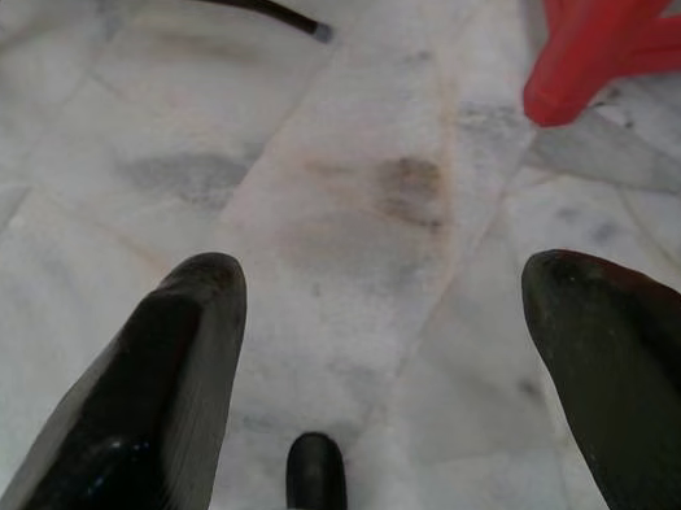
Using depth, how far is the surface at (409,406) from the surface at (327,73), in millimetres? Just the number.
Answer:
486
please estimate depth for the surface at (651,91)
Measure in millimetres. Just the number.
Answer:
747
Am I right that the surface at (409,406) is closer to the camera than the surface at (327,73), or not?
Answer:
Yes.
